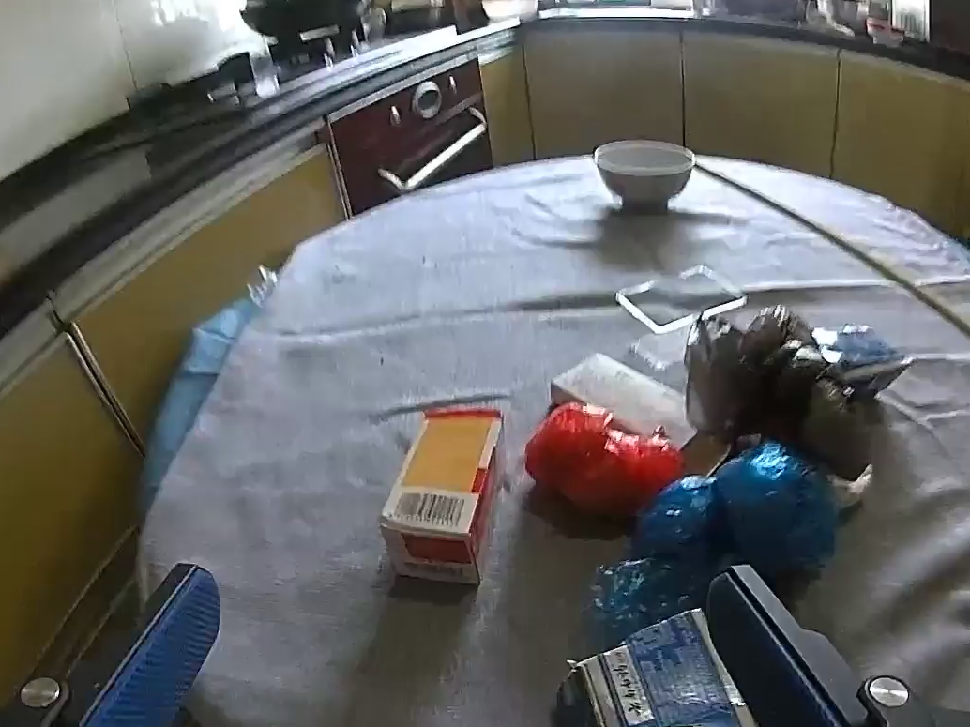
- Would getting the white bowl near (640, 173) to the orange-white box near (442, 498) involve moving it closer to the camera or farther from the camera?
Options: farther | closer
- closer
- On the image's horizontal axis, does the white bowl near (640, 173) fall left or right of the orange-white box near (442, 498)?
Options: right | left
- right
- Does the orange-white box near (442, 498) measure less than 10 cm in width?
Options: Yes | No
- Yes
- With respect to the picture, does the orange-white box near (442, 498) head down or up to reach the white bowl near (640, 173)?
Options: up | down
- up
